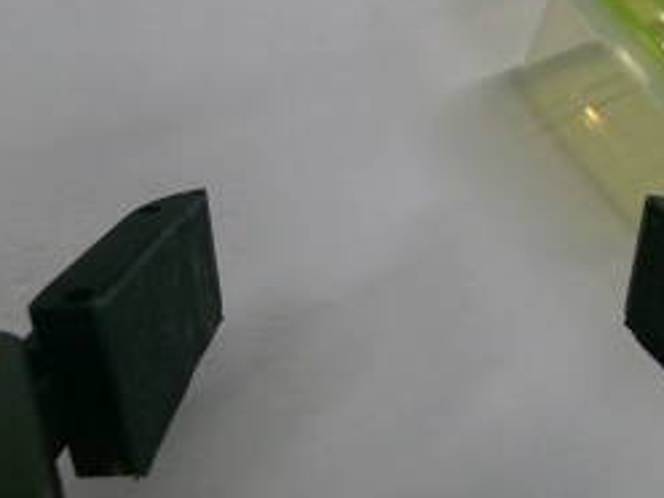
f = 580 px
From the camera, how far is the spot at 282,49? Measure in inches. 6.9 inches
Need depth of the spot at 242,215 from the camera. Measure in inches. 5.7 inches
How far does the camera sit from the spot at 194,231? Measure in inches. 3.9 inches
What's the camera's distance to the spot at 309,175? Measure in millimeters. 155 millimeters
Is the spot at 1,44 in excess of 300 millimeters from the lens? no
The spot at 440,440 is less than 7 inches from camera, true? yes
